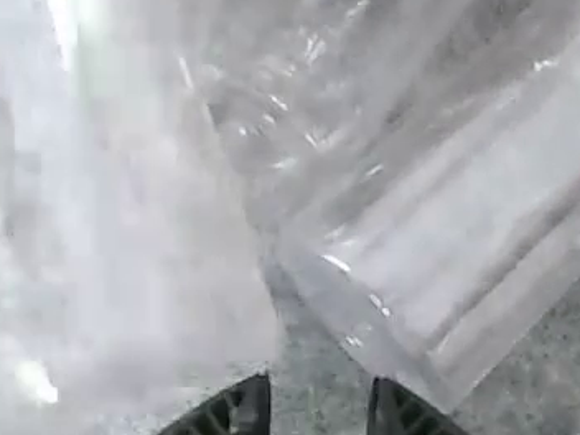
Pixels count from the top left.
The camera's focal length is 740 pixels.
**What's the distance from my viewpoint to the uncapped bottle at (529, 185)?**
15.6 centimeters

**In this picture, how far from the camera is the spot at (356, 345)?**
14.7 centimeters

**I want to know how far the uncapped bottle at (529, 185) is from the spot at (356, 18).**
5.1 centimeters

